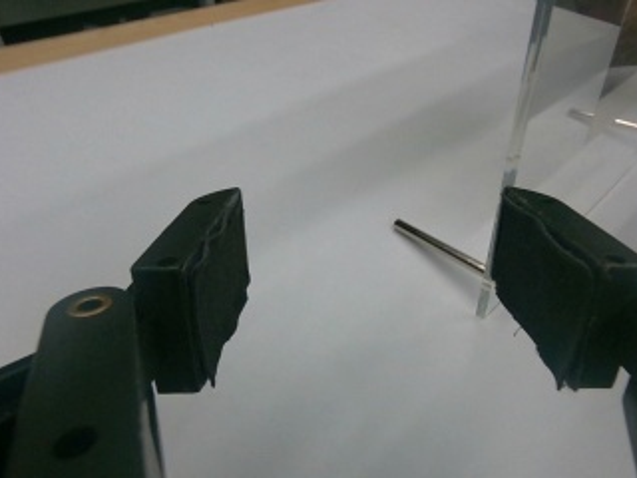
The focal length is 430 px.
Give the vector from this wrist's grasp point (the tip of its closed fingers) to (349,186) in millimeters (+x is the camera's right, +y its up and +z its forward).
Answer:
(8, 27, 155)

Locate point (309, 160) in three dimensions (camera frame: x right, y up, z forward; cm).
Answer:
(-0.5, 5.0, 27.9)

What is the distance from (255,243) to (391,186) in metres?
0.093

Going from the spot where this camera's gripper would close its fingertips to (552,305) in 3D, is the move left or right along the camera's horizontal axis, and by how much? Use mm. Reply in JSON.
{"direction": "right", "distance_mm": 34}

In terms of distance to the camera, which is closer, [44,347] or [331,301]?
[44,347]

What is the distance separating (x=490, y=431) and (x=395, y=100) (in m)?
0.258

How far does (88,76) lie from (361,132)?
217mm

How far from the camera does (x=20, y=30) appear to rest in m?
1.469

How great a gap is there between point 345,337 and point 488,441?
6.9 cm

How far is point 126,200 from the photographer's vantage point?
24.5 centimetres

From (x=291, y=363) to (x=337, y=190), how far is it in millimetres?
115

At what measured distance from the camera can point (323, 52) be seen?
1.311 ft

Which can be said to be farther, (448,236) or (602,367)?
(448,236)

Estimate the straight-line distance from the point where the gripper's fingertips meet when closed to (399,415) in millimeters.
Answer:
94

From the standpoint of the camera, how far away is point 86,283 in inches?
7.96

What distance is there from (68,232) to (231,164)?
0.096 meters

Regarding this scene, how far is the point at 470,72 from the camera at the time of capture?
0.390m

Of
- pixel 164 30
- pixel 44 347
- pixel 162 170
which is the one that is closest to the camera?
pixel 44 347

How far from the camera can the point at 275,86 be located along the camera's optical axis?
1.142 feet

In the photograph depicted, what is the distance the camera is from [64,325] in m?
0.070

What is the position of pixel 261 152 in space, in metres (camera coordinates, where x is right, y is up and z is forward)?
(-0.036, 0.056, 0.282)

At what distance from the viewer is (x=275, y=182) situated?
0.261 metres

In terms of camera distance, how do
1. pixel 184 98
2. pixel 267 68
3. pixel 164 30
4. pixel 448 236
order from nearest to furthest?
pixel 448 236 → pixel 184 98 → pixel 267 68 → pixel 164 30

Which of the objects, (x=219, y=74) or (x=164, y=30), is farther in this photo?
(x=164, y=30)

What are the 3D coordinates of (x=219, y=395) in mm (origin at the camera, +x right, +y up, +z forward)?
(-37, -60, 168)

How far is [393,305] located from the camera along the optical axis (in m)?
0.201

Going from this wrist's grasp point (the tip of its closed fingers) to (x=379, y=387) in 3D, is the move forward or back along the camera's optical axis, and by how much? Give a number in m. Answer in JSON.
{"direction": "forward", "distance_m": 0.065}
